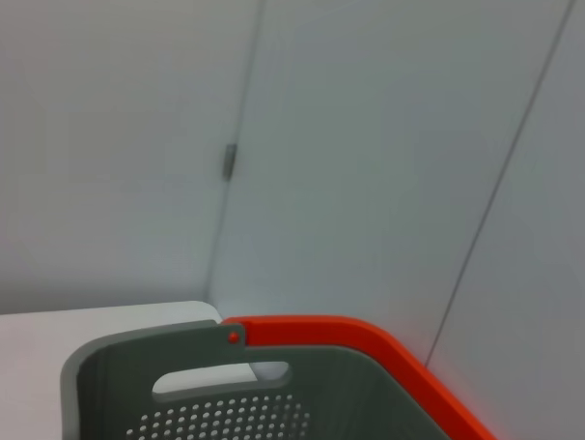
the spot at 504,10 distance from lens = 39.0 cm
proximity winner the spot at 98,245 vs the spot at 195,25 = the spot at 195,25
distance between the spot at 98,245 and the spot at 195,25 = 29.9 cm
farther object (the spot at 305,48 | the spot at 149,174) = the spot at 149,174
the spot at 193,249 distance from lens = 79.3 cm
